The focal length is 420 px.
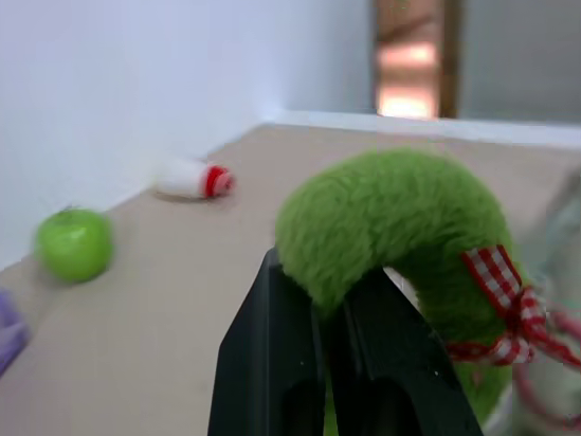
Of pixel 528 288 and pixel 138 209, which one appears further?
pixel 138 209

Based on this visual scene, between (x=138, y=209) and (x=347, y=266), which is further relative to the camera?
(x=138, y=209)

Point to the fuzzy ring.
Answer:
[393,228]

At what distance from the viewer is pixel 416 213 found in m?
0.07

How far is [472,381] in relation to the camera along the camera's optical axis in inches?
3.43

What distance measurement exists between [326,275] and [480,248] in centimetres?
3.1

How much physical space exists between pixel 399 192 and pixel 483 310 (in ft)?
0.10

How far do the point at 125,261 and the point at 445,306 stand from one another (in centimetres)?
42.7

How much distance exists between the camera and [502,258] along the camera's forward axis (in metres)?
0.08

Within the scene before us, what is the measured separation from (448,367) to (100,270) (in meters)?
0.44

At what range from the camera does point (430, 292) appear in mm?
85

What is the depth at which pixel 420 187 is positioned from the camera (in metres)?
0.07

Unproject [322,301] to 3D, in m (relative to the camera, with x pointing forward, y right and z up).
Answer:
(0.069, 0.005, -0.014)

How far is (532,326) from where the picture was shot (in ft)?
0.26

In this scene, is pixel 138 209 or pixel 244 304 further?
pixel 138 209

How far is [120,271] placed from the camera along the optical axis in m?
0.44

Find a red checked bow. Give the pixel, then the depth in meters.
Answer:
[533, 314], 0.079 meters

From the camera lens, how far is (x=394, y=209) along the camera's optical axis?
0.07m

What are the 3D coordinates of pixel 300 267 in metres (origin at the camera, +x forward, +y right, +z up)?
(0.070, 0.002, -0.008)
